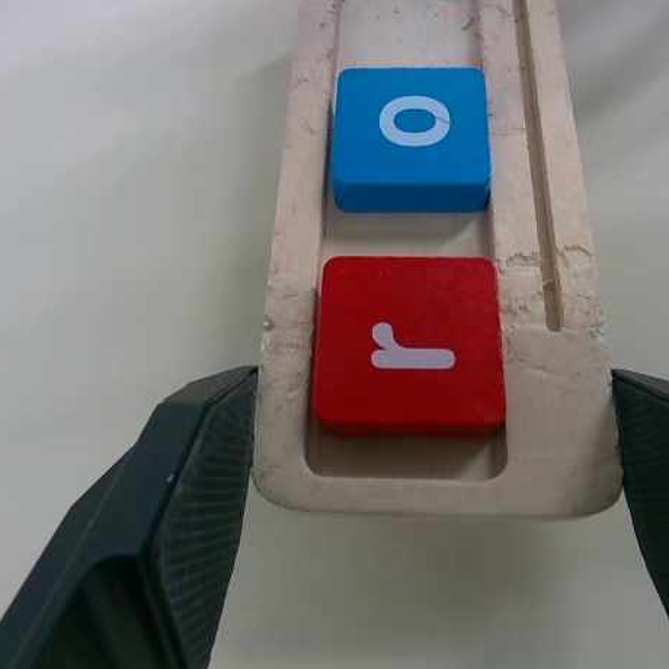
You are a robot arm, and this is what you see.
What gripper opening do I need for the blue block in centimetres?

3.0 centimetres

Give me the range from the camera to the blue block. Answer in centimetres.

11.1 centimetres

